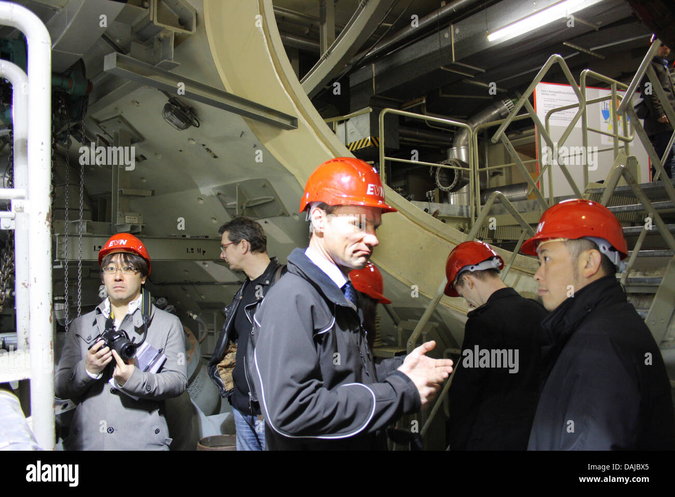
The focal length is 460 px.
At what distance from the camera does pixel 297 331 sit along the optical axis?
1249 mm

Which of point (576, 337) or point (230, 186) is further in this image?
point (230, 186)

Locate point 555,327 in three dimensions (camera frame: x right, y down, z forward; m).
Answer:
(0.78, 0.29, 1.66)

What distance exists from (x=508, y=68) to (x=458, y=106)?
1.67 meters

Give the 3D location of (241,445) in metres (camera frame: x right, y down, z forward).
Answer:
(-0.53, 1.09, 2.55)

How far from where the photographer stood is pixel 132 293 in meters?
2.31

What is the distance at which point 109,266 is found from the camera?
7.63 feet

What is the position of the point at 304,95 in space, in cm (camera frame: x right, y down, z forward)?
(-25, -115, 346)

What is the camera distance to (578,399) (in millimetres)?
1344

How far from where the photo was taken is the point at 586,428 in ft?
4.25

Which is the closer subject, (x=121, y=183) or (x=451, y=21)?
(x=121, y=183)

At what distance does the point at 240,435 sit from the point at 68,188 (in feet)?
11.3

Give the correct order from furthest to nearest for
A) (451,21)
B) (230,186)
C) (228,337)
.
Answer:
(451,21) > (230,186) > (228,337)

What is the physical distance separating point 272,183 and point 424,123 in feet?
26.9

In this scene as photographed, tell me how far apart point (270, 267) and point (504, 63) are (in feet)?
26.2

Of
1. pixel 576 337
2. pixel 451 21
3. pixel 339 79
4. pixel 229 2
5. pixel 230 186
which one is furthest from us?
pixel 339 79

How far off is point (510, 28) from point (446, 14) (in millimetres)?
1280

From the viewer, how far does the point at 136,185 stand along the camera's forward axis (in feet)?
13.9

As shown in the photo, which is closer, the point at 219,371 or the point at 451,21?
the point at 219,371

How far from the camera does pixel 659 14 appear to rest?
2.58 m

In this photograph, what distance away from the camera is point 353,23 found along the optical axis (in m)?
5.00

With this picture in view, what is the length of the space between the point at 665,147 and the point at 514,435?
165 inches

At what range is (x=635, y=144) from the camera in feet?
27.6
